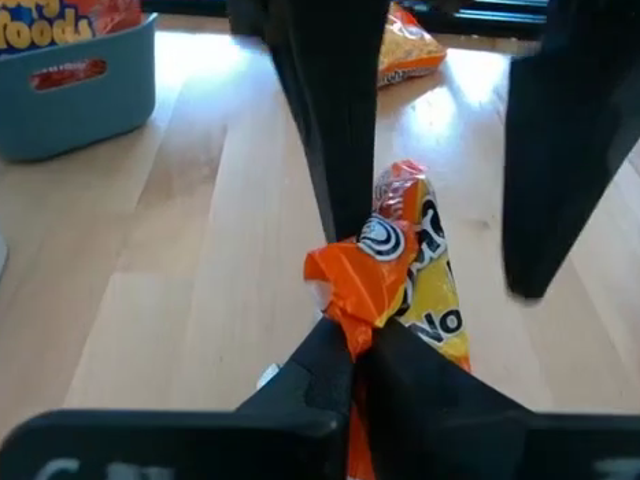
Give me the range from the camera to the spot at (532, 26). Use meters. 0.518
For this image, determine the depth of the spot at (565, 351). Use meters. 0.246
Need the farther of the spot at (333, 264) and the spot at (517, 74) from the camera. spot at (517, 74)
